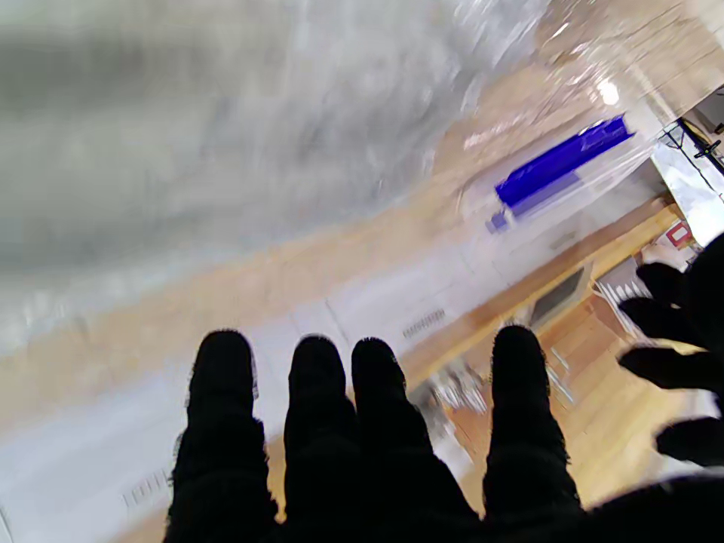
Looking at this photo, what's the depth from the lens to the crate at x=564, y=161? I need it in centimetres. 40.0 centimetres
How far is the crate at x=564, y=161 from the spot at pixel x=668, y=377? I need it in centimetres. 26.2 centimetres
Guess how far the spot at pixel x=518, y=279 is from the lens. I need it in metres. 0.691 metres
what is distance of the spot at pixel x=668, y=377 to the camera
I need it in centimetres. 20.6 centimetres
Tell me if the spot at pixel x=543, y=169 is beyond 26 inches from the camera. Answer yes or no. No
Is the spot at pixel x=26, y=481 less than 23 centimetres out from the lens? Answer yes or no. No
